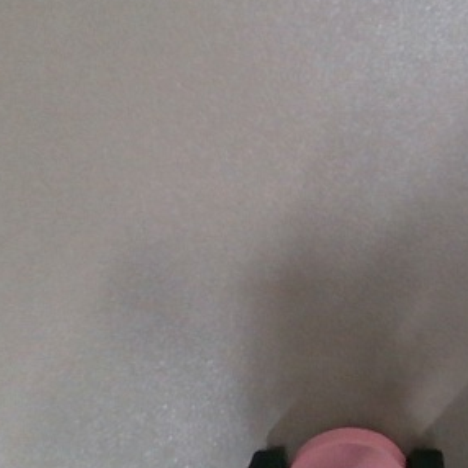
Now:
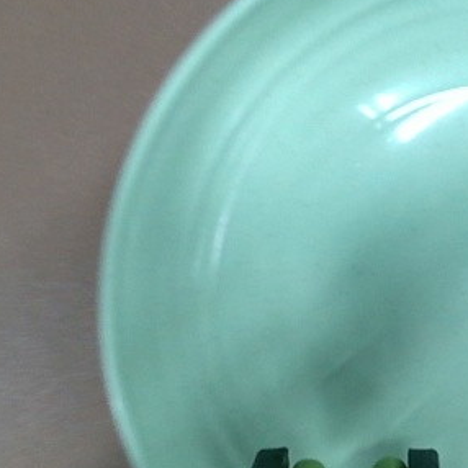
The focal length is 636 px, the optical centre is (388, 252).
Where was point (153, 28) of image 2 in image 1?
out of view
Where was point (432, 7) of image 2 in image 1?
out of view
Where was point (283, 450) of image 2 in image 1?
on the gripper
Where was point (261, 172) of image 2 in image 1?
out of view
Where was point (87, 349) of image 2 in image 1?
out of view
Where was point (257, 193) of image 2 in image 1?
out of view
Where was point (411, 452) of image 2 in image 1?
on the gripper
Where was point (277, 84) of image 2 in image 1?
out of view
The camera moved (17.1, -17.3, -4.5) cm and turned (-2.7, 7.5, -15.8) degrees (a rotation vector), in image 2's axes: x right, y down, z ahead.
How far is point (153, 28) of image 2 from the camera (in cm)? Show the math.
Match in image 1: out of view, so can't triangulate
Estimated depth ~ 15.8 cm
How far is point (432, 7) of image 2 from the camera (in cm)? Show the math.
Match in image 1: out of view, so can't triangulate
Estimated depth ~ 15.3 cm
